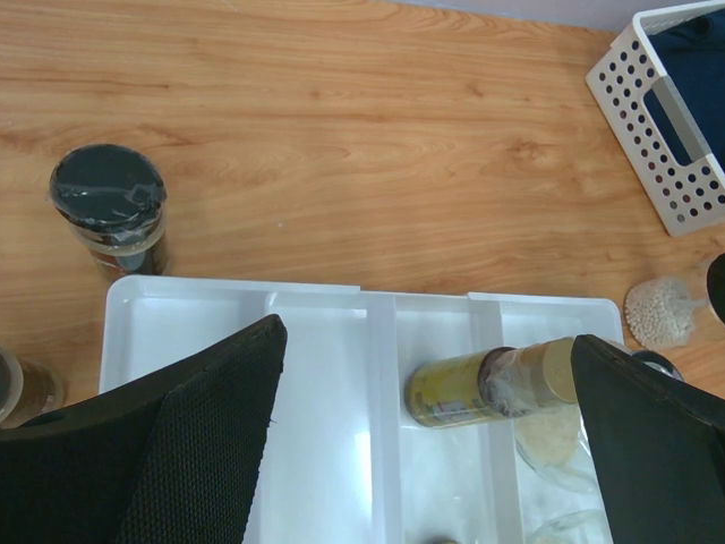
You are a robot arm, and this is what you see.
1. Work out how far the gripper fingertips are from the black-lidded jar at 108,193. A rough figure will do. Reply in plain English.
It's 15cm.
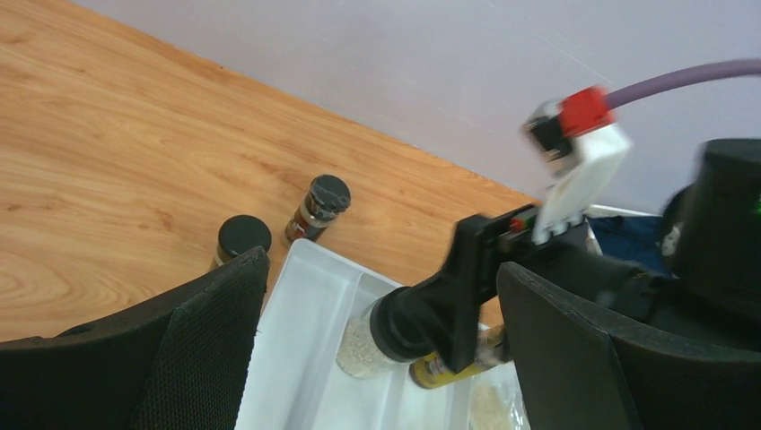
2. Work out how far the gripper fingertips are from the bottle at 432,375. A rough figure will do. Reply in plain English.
It's 29cm.
